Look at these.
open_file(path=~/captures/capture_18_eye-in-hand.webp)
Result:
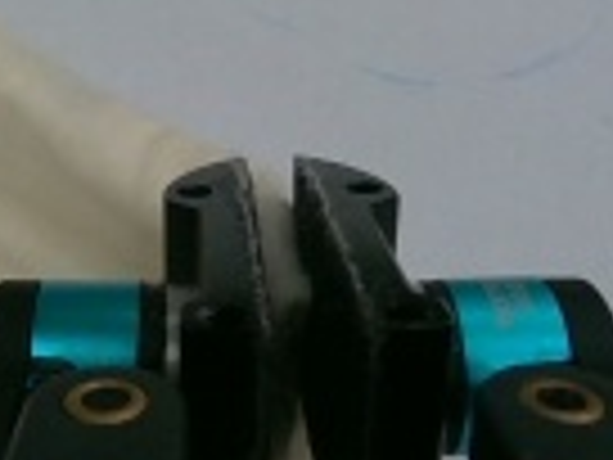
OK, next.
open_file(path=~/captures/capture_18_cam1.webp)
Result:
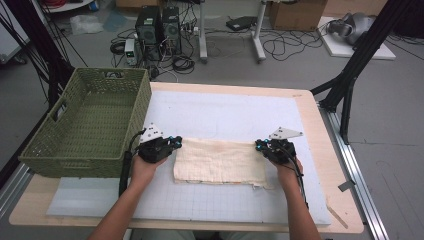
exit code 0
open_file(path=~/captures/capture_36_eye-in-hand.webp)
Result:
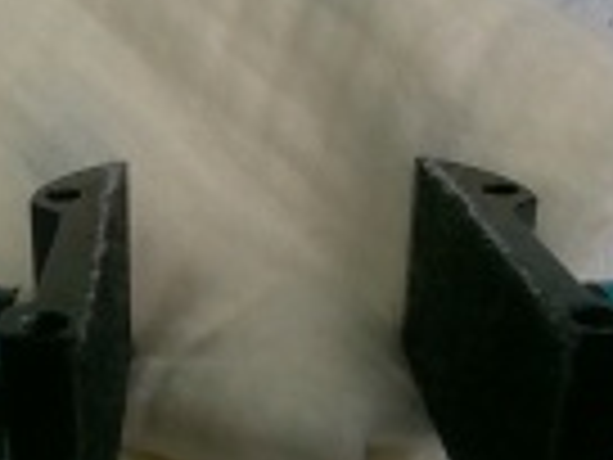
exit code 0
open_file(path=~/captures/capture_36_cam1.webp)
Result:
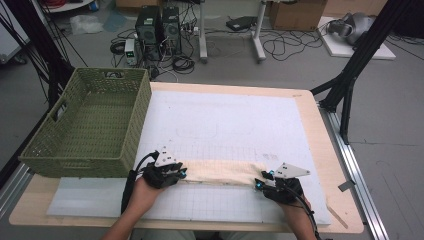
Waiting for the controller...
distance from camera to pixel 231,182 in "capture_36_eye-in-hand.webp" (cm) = 11.3
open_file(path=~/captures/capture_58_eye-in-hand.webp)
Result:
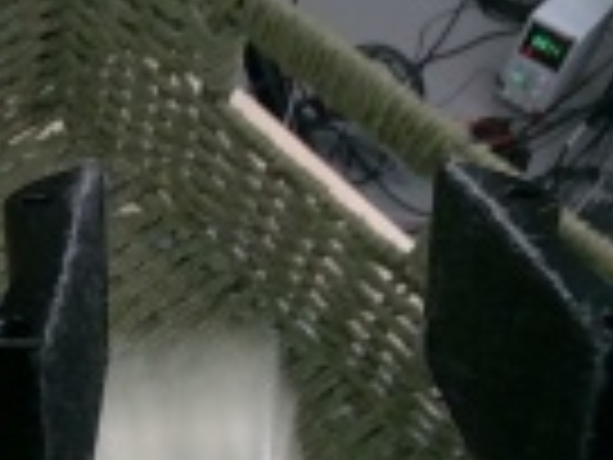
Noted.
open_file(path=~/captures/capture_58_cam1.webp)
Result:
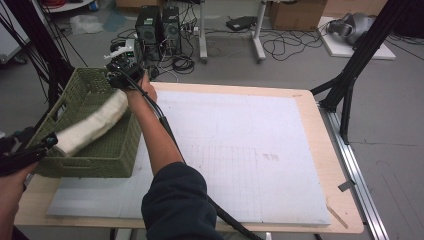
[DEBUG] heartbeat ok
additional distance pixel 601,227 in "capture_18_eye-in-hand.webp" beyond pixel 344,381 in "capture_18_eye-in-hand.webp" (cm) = 7.6
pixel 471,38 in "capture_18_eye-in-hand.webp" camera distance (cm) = 18.2
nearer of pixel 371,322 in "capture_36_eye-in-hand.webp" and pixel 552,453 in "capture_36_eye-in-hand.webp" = pixel 552,453 in "capture_36_eye-in-hand.webp"
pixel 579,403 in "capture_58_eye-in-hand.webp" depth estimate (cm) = 8.1
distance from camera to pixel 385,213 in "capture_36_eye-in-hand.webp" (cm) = 11.1
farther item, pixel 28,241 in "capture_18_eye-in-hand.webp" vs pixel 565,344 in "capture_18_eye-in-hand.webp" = pixel 28,241 in "capture_18_eye-in-hand.webp"
